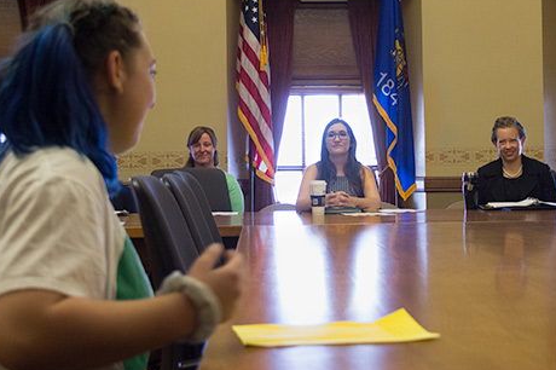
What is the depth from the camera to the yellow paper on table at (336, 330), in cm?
99.0
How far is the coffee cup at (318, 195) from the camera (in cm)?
388.7
